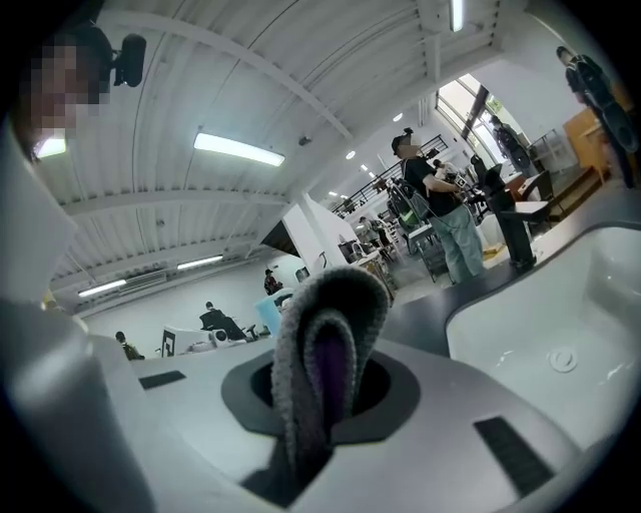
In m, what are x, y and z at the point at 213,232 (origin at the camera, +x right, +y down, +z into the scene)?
(-2.649, -0.594, 3.131)

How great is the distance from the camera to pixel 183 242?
2.693 meters

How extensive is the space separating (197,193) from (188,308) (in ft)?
11.769

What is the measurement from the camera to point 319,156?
2.701 m

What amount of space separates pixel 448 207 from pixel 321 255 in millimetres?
3240

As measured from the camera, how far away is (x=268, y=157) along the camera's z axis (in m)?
1.763

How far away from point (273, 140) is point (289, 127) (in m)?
0.304

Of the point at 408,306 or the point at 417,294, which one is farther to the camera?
the point at 417,294

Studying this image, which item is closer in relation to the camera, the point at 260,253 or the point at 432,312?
the point at 432,312

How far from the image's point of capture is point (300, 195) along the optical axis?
3.166 meters

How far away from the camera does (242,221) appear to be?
136.07 inches

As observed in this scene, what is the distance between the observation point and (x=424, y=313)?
30.2 cm

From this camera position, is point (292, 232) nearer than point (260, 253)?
Yes

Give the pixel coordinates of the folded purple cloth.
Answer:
[318, 351]

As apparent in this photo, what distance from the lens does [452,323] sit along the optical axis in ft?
0.712

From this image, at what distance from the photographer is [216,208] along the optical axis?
2502 mm

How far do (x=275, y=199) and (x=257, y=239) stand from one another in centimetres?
164.5

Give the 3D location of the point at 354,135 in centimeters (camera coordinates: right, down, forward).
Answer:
(54.2, -223.3, 229.9)
